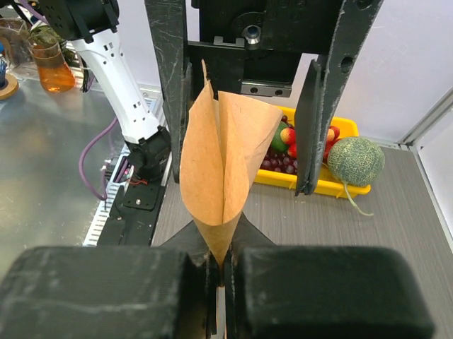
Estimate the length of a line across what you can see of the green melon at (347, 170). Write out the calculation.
Physical span ~ 10.1 cm
Endpoints: (328, 165), (374, 179)
Apparent span = sqrt((374 - 328)**2 + (179 - 165)**2) = 48 px
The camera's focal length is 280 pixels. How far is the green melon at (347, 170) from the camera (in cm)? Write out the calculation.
Depth = focal length * physical span / apparent span = 280 * 10.1 / 48 = 58.9 cm
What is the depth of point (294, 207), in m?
0.67
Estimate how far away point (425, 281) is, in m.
0.61
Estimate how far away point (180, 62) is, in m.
0.16
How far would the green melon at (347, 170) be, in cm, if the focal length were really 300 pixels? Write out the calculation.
Depth = focal length * physical span / apparent span = 300 * 10.1 / 48 = 63.1 cm
